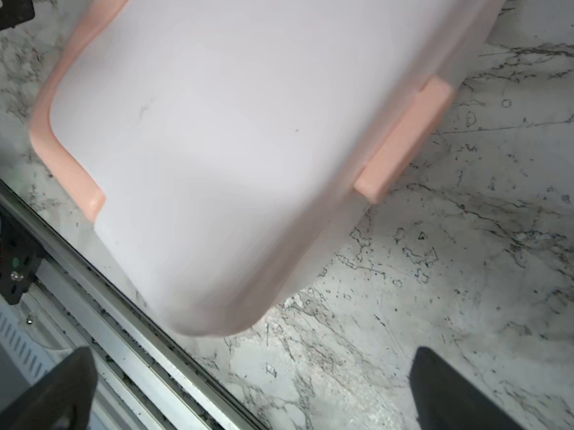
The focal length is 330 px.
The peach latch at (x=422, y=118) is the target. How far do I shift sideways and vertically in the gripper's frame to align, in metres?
right: 0.053 metres, up: 0.060 metres
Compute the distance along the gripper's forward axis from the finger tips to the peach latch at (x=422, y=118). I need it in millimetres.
39 millimetres
